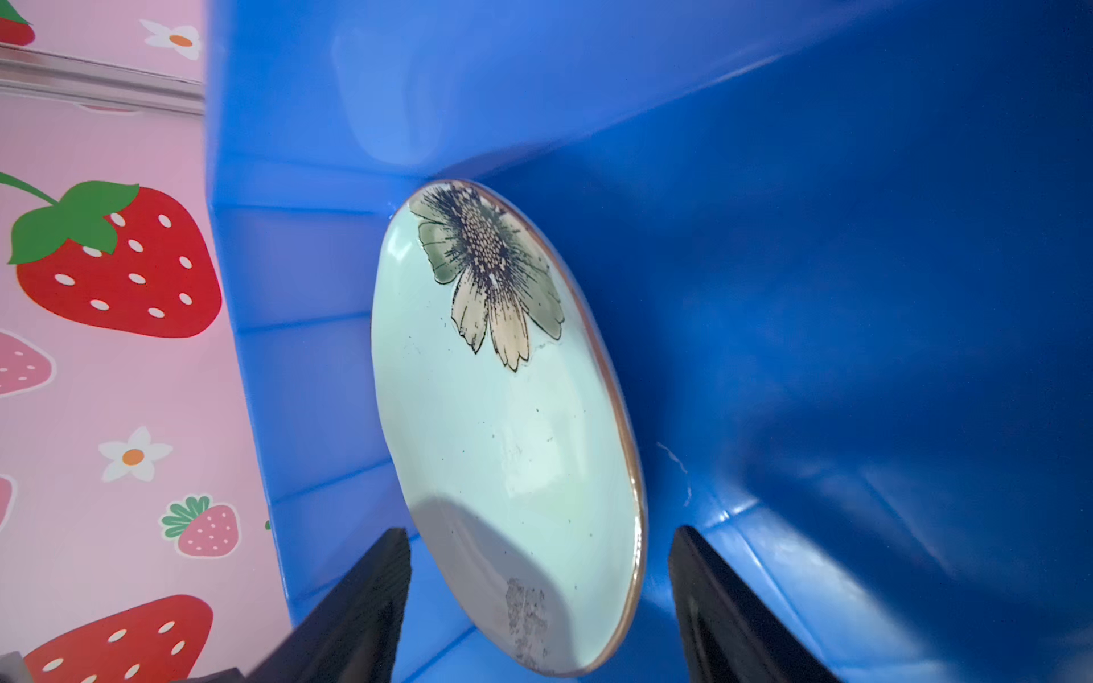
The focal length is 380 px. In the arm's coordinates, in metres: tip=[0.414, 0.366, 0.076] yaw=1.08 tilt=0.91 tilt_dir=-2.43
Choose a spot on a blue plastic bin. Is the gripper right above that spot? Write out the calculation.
Blue plastic bin: at (802, 181)
Spot straight below the gripper: (612, 503)
Error right in the image: about 0.036 m
Error up in the image: about 0.082 m
Image right, in the arm's axes = (cos(yaw), sin(yaw)) = (cos(1.08), sin(1.08)) = (0.471, 0.882)
Image up, in the arm's axes = (-sin(yaw), cos(yaw)) = (-0.882, 0.471)
Move = error right * image right + error up * image up = 0.036 * (0.471, 0.882) + 0.082 * (-0.882, 0.471) = (-0.055, 0.070) m
Target = tip + move = (0.414, 0.366) + (-0.055, 0.070) = (0.359, 0.436) m
Length of the move = sqrt((-0.055)^2 + 0.070^2) = 0.089 m
Lined up (within 0.02 m)? 0.089 >= 0.02, so no
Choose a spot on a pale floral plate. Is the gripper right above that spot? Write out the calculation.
Pale floral plate: at (502, 411)
Spot straight below the gripper: (612, 503)
Error right in the image: about -0.062 m
Error up in the image: about 0.008 m
Image right, in the arm's axes = (cos(yaw), sin(yaw)) = (cos(1.08), sin(1.08)) = (0.471, 0.882)
Image up, in the arm's axes = (-sin(yaw), cos(yaw)) = (-0.882, 0.471)
Move = error right * image right + error up * image up = -0.062 * (0.471, 0.882) + 0.008 * (-0.882, 0.471) = (-0.036, -0.051) m
Target = tip + move = (0.414, 0.366) + (-0.036, -0.051) = (0.378, 0.315) m
Length of the move = sqrt((-0.036)^2 + (-0.051)^2) = 0.062 m
Lined up (within 0.02 m)? 0.062 >= 0.02, so no
